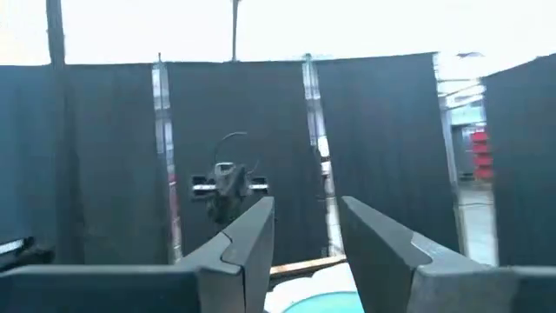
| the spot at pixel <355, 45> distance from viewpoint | 82.2 inches |
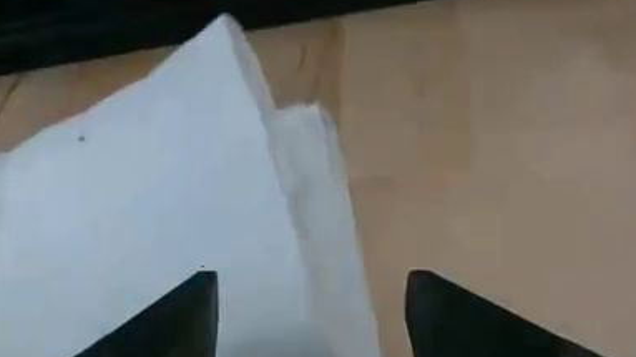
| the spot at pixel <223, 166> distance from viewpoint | 6.7 inches |
